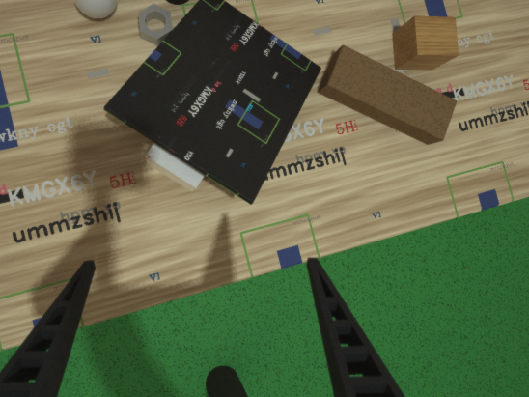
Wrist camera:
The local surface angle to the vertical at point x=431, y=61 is 0°.
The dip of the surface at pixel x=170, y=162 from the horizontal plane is 1°.
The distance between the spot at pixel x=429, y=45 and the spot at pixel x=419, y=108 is 0.052 metres.
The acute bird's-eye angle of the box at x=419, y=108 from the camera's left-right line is 22°.
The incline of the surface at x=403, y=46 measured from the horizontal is 90°.
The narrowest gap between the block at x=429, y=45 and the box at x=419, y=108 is 0.014 metres.
